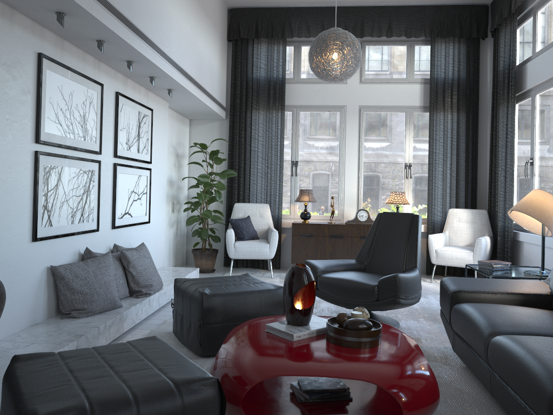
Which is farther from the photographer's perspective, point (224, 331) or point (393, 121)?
point (393, 121)

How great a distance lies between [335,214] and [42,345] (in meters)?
4.16

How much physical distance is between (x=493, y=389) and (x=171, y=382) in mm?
1498

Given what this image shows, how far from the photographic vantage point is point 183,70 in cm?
430

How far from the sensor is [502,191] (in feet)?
17.0

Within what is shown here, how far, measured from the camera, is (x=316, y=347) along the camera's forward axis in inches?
78.8

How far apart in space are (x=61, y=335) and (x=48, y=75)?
1493mm

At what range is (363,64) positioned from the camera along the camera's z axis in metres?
6.05

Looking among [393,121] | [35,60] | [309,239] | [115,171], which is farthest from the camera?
[393,121]

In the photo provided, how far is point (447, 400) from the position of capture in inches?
86.4

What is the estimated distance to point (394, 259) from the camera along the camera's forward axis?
3.69 meters

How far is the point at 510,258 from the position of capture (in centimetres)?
501

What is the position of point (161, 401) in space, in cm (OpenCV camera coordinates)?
(-33, 60, 136)

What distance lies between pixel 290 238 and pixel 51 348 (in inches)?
156

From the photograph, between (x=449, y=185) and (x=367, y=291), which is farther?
(x=449, y=185)

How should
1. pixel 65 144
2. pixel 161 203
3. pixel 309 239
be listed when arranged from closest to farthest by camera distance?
pixel 65 144, pixel 161 203, pixel 309 239

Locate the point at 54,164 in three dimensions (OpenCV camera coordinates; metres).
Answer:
(-1.36, -0.15, 2.92)

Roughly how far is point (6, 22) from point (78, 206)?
1.23 meters

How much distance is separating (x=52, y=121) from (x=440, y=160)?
446 cm

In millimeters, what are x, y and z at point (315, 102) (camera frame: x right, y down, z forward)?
(492, -1088, 6103)

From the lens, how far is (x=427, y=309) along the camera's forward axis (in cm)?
403

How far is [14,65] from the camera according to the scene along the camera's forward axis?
255 cm

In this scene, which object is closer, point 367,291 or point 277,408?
point 277,408
